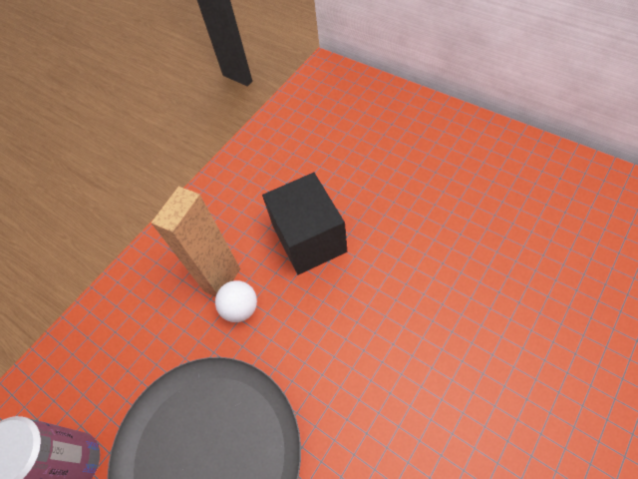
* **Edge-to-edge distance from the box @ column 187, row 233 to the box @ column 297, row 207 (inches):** 3
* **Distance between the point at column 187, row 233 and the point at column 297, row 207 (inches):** 6
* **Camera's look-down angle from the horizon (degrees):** 59
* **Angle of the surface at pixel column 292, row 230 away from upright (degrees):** 90
